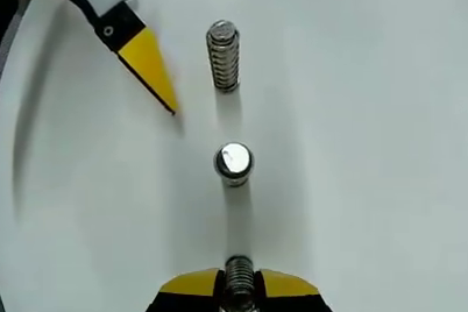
- the fitted spring near (x=222, y=37), width
No need to be exact.
- I'd estimate 15mm.
- Give me the range from the camera to the fitted spring near (x=222, y=37). No need to be exact.
- The depth is 100mm.
